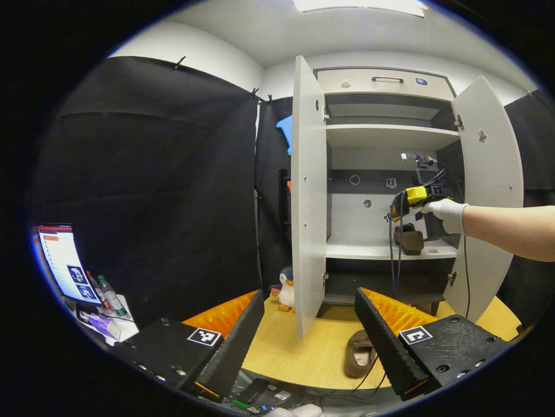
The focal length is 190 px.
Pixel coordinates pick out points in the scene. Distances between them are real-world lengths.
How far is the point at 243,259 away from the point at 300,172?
0.982 metres

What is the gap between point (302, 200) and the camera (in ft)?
1.081

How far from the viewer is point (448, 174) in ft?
1.522

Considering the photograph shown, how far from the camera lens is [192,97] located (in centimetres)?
72.1

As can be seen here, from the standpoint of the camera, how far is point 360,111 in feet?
2.073

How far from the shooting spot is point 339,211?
0.796 m

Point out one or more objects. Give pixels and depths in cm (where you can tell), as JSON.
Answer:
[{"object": "penguin toy", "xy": [287, 287], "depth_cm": 64.2}, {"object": "wooden floor", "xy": [298, 347], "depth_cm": 40.7}, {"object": "shoe cabinet", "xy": [391, 135], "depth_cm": 50.9}, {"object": "monitor", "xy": [62, 260]}]

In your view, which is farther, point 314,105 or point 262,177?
point 262,177

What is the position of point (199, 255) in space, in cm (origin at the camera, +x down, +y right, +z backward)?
(26.6, -40.6, -86.3)

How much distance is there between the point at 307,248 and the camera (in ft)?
1.174

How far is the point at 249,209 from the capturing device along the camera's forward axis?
121.5cm

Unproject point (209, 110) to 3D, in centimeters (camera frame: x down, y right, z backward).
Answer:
(-60.3, -40.1, -84.2)

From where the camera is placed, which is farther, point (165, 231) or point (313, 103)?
point (165, 231)

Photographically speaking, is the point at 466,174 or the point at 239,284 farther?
the point at 239,284

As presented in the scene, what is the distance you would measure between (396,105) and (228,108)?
915 mm

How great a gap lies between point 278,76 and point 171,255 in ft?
6.399

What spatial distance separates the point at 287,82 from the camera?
1404mm

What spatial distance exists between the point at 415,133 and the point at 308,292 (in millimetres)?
630
